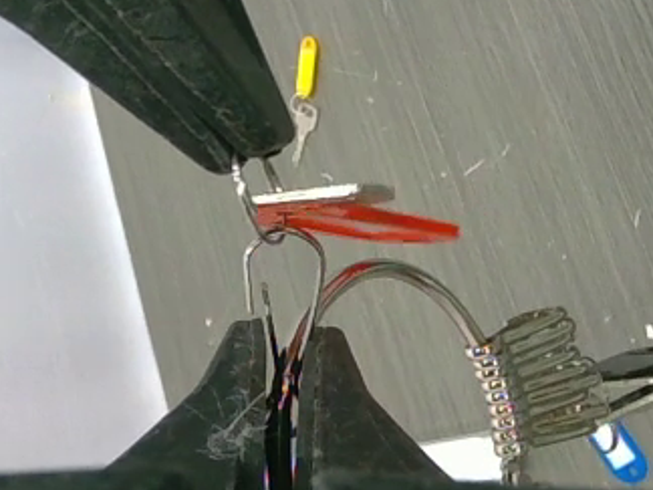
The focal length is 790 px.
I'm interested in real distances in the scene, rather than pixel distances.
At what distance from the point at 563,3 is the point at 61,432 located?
583 millimetres

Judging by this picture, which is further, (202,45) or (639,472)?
(639,472)

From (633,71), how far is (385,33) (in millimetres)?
187

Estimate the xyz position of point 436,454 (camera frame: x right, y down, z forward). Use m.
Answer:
(0.074, 0.142, 0.536)

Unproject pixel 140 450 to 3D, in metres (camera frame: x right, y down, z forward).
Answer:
(-0.020, 0.022, 0.085)

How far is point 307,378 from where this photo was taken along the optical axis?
4.42 inches

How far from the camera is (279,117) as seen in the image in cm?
11.8

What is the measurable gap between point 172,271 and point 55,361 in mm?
146

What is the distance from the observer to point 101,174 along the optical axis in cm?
86.7

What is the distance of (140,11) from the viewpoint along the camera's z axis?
99mm

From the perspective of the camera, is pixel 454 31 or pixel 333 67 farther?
pixel 333 67

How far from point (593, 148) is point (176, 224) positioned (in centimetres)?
43.1

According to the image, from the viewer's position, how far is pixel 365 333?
0.60 m

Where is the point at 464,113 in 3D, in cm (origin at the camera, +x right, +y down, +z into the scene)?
(9.1, -8.6, 52.7)

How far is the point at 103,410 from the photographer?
78.6 centimetres

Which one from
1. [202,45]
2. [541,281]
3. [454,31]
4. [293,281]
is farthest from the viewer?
[293,281]

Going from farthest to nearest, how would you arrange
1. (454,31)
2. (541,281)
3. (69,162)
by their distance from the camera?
(69,162), (454,31), (541,281)

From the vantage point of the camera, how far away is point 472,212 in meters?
0.53

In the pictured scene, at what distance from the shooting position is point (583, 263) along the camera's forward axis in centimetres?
47.4

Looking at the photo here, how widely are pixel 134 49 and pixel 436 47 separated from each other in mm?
461

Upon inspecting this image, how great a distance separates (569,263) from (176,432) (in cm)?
42.2

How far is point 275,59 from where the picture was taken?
65.4 centimetres
